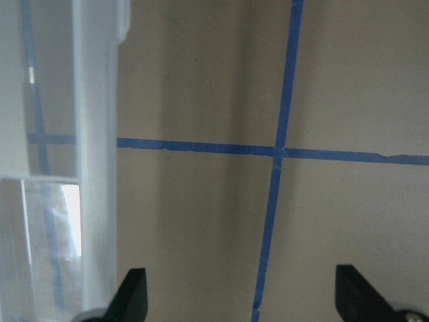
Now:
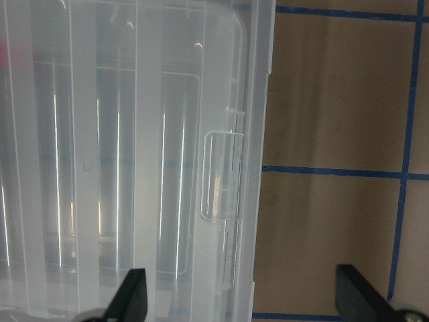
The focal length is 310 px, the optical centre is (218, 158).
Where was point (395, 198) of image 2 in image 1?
[264, 185]
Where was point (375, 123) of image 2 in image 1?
[231, 68]
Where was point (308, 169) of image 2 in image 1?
[125, 141]
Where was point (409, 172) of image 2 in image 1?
[286, 146]
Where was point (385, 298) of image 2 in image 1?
[250, 308]
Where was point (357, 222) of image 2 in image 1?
[208, 217]
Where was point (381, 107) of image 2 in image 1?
[242, 39]
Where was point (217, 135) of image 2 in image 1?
out of view
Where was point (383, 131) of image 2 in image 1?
[244, 80]
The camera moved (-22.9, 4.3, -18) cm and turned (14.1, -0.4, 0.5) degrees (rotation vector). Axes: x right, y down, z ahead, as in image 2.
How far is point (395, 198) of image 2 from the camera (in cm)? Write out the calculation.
Match in image 1: (264, 185)
Lens distortion: small
With the camera's turn undone = (264, 185) rotated by (-14.1, 0.4, -0.5) degrees = (269, 265)
Shift in x = 269 - 395 = -126 px
Pixels from centre = 269 - 218 = 51 px
Depth = (focal length * move right - pixels from centre * move ahead) / shift = (310 * (-22.9) - 51 * (-18)) / (-126) = (-7099 - (-918)) / (-126) = -6181 / (-126) = 49.1 cm
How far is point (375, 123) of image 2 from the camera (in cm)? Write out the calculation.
Match in image 1: (231, 68)
Lens distortion: small
With the camera's turn undone = (231, 68) rotated by (-14.1, 0.4, -0.5) degrees = (232, 147)
Shift in x = 232 - 375 = -143 px
Pixels from centre = 232 - 218 = 14 px
Depth = (focal length * move right - pixels from centre * move ahead) / shift = (310 * (-22.9) - 14 * (-18)) / (-143) = (-7099 - (-252)) / (-143) = -6847 / (-143) = 47.9 cm
